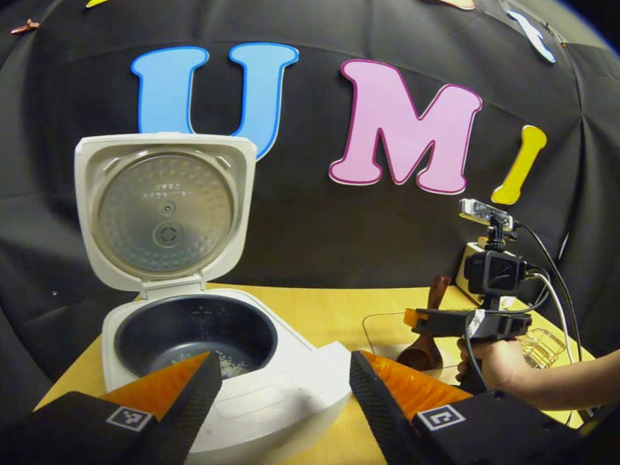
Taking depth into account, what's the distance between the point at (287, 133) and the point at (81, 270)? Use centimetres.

Roughly 67.5 cm

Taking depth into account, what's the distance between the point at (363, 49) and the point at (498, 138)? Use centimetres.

Roughly 43.2 cm

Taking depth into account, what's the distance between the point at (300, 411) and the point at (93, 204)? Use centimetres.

Roughly 33.3 cm

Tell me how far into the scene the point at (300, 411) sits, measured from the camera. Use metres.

Roughly 0.156 m

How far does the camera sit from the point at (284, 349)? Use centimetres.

Roughly 29.4 cm

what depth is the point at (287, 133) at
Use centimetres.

Roughly 50.0 cm

